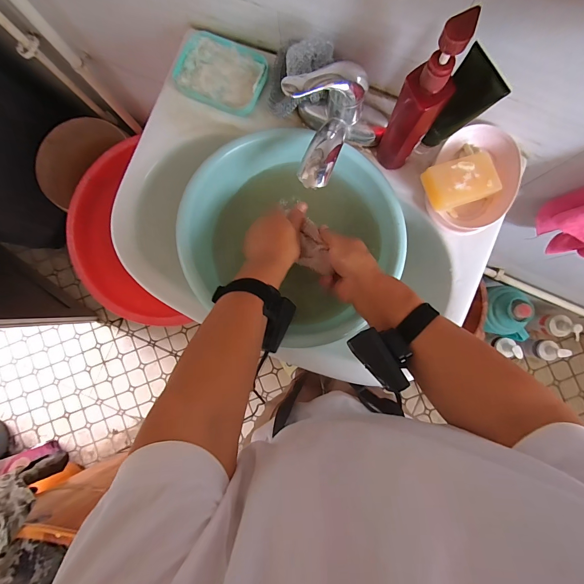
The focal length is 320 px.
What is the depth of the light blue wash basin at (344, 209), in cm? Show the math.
Endpoints: (176, 238), (407, 238)
True size ~ 35.1 cm
Size in pixels = 407 - 176 = 231 px
Depth = focal length * true size / size in pixels = 320 * 35.1 / 231 = 48.6 cm
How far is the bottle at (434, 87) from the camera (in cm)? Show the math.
Endpoints: (480, 10), (378, 161)
True size ~ 21.3 cm
Size in pixels = sqrt((480 - 378)**2 + (161 - 10)**2) = 182 px
Depth = focal length * true size / size in pixels = 320 * 21.3 / 182 = 37.5 cm
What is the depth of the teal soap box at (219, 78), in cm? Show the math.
Endpoints: (177, 57), (262, 91)
True size ~ 14.0 cm
Size in pixels = sqrt((262 - 177)**2 + (91 - 57)**2) = 92 px
Depth = focal length * true size / size in pixels = 320 * 14.0 / 92 = 48.7 cm
